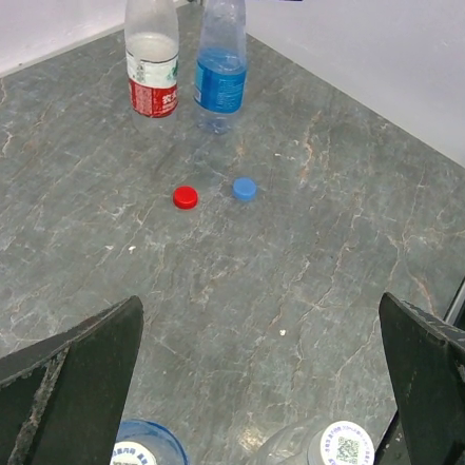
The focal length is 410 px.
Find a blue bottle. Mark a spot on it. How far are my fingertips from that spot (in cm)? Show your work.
Where the fingertips would meet: pixel (261, 306), depth ~ 14.9 cm
Blue bottle: pixel (223, 62), depth ~ 53.5 cm
Ahead = object depth - fingertip depth = 53.5 - 14.9 = 38.6 cm
Right of the fingertips ~ -5.4 cm
Down from the fingertips ~ -26.8 cm
Total distance = sqrt(ahead**2 + right**2 + down**2) = sqrt(38.6**2 + (-5.4)**2 + (-26.8)**2) = 47.3 cm
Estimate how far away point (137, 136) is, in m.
0.592
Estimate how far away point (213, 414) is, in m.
0.409
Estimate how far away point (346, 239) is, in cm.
56.8
